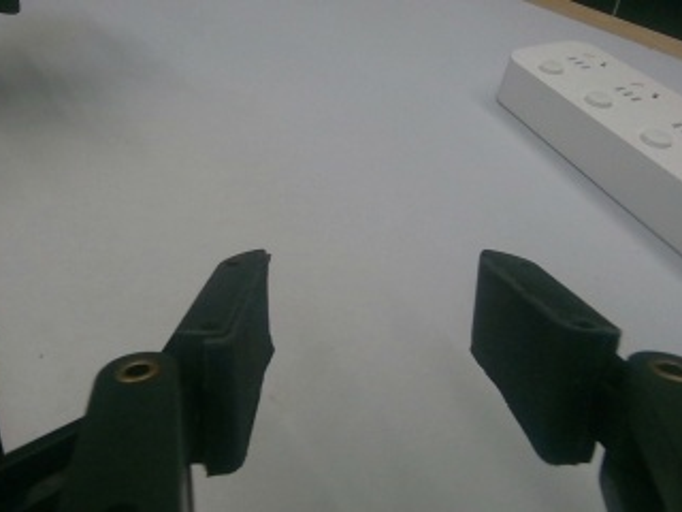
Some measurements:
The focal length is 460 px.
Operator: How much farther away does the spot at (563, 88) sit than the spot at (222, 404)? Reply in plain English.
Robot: Just about 20.6cm.
